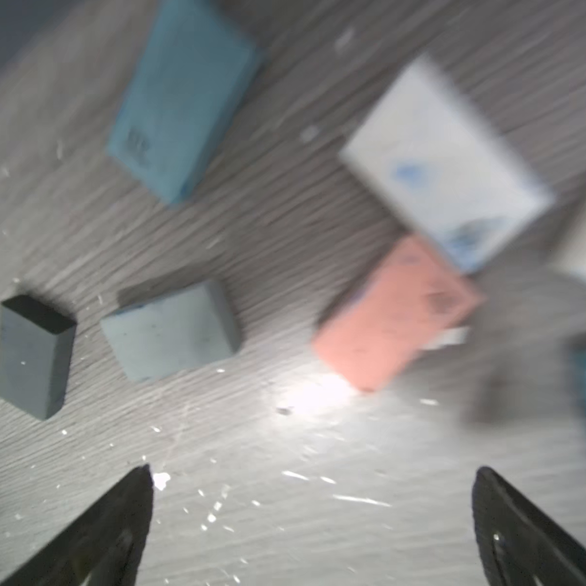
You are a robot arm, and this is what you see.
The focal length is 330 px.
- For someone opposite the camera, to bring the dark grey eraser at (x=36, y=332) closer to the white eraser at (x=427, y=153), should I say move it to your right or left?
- Left.
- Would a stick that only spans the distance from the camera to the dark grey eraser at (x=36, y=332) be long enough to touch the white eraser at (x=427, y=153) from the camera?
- Yes.
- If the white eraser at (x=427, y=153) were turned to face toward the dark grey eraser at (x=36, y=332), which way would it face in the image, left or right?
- Left.
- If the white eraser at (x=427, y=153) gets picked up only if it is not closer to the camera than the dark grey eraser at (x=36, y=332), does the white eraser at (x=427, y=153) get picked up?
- No.
